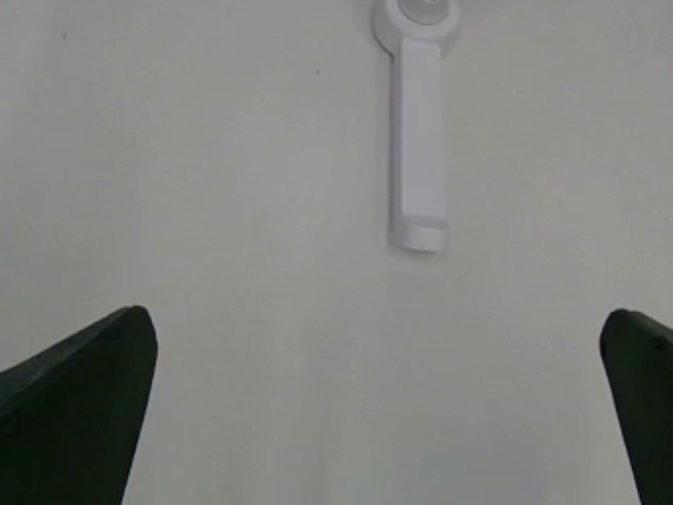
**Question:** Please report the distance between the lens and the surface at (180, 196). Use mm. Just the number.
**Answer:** 481

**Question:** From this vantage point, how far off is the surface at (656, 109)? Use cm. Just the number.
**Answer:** 55.0

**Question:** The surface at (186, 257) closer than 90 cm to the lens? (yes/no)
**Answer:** Yes.

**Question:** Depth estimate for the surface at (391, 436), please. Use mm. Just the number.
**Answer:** 430

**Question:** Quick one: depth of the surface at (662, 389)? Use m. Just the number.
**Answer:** 0.120

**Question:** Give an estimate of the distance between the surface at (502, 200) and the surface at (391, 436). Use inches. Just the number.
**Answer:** 6.8

